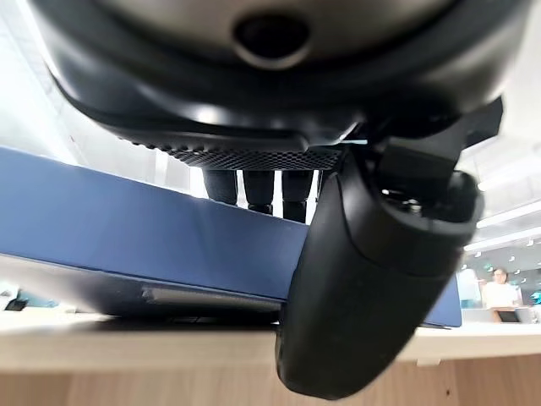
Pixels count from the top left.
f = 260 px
camera to the spot at pixel (387, 51) distance pls 43mm
I'm trying to figure out if the spot at pixel (246, 213) or the spot at pixel (330, 226) is closer to the camera. Which? The spot at pixel (330, 226)
Quick one: depth of the spot at pixel (272, 222)? 114mm
does the spot at pixel (366, 236) sit further than 80mm away from the lens No
